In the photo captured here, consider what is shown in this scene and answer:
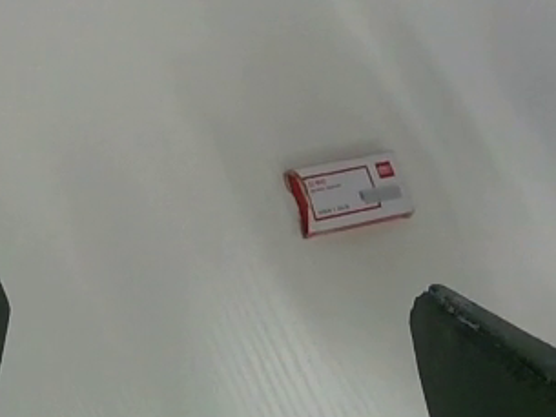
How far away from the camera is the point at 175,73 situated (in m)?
0.414

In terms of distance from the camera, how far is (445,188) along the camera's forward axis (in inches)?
17.70

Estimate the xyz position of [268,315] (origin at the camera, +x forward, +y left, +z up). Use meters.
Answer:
(0.387, 0.006, -0.058)

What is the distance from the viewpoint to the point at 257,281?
15.41 inches

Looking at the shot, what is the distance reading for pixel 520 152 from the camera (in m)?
0.477

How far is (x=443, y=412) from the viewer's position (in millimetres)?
133

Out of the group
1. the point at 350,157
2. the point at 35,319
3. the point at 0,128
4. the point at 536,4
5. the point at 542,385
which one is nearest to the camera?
the point at 542,385

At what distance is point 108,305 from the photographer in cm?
36.1

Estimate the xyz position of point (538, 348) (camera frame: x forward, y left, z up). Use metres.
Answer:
(0.110, -0.038, -0.021)

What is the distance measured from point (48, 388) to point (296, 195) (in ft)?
0.563

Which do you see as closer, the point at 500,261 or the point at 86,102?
the point at 86,102

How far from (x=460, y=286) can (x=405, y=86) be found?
13.0cm

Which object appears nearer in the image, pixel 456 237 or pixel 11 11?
pixel 11 11

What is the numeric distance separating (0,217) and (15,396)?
0.091 m

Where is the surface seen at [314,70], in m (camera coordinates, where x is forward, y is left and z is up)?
(0.445, -0.022, 0.085)

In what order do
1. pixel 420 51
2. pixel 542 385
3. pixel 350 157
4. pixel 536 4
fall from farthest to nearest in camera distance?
pixel 536 4, pixel 420 51, pixel 350 157, pixel 542 385

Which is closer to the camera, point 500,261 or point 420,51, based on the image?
point 500,261

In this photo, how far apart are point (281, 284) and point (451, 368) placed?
0.881 ft

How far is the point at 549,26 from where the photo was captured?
0.519m

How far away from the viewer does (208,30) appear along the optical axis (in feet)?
1.410

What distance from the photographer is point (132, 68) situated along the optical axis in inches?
15.97

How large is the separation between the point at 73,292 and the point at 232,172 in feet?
0.368

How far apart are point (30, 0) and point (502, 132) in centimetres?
30.5
